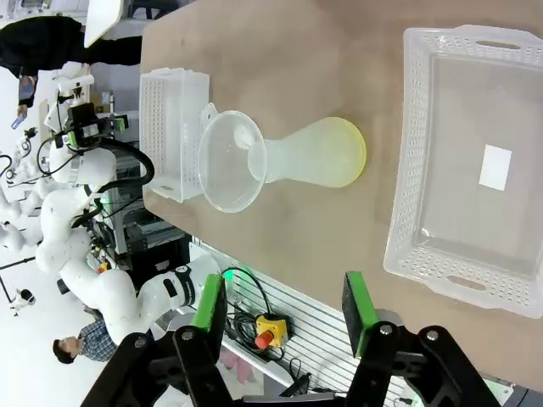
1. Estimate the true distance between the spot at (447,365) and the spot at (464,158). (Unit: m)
About 0.335m
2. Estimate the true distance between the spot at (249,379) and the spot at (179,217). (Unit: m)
About 0.593m
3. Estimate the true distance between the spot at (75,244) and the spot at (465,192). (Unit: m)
About 1.046m
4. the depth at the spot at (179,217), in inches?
About 32.1in
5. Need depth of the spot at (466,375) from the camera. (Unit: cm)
About 7.0cm
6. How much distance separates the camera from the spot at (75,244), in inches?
About 33.6in
